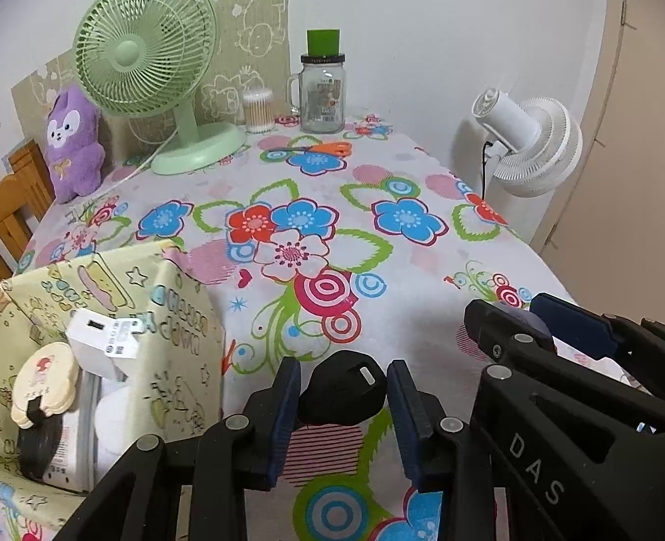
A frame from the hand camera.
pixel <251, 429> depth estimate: 7cm
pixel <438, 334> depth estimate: 22cm
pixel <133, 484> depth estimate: 5cm
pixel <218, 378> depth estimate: 18cm
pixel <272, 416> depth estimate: 8cm
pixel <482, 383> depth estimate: 7cm
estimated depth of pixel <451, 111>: 68cm
